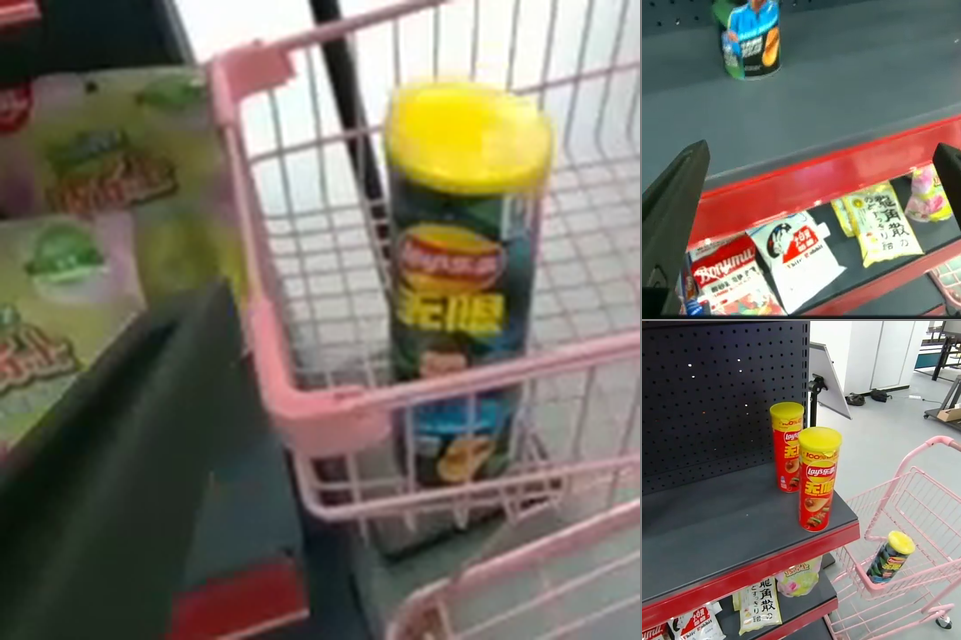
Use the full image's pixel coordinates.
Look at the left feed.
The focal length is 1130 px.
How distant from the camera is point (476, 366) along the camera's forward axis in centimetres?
51.3

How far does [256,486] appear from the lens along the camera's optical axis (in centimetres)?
73.4

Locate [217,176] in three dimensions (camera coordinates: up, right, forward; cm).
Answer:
(8.8, -6.1, 74.8)

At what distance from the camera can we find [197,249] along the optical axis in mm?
763

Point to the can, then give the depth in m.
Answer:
(459, 291), 0.485 m

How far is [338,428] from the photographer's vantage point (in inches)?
18.81

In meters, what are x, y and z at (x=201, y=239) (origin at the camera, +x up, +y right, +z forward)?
(0.050, -0.072, 0.759)

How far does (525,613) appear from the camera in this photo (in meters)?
1.165

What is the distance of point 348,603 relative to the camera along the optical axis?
1.089 metres

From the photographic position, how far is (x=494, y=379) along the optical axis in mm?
473

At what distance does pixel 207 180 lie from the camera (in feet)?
2.457
